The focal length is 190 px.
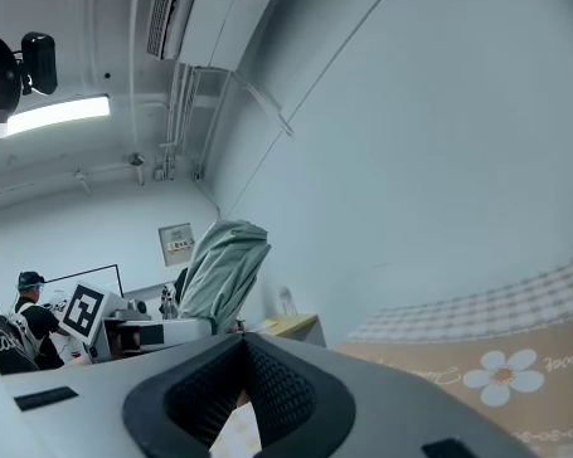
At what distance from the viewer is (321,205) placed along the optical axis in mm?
1289

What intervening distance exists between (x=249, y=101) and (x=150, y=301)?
98.87 inches

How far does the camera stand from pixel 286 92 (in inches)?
50.74

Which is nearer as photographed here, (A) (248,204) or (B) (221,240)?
(B) (221,240)

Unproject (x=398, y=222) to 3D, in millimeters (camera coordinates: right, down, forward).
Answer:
(565, -38, 927)

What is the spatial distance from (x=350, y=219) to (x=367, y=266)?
0.289 m

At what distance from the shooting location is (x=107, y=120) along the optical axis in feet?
4.650

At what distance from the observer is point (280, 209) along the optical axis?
161.9 centimetres

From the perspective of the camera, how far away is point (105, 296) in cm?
13.9

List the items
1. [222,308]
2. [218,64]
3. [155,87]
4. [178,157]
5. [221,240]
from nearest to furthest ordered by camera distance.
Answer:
[222,308]
[221,240]
[218,64]
[155,87]
[178,157]

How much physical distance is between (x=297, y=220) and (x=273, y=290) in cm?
83.8

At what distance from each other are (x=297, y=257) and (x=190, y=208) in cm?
187.6

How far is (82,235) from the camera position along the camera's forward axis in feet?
5.092

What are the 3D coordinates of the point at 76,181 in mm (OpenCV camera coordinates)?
(-2780, -714, 1571)

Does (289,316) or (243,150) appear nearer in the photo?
(289,316)

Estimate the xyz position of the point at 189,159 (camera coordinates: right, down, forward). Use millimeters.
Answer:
(-1371, -1049, 2445)

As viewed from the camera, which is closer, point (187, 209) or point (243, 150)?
point (243, 150)

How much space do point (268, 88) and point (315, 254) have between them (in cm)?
140.4

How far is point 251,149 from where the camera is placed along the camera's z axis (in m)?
1.767

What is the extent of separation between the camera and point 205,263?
194 millimetres

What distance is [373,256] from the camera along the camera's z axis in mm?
1067

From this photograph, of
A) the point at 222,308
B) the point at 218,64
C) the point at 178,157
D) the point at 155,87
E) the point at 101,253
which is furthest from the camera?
the point at 178,157

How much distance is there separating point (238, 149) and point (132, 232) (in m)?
1.738
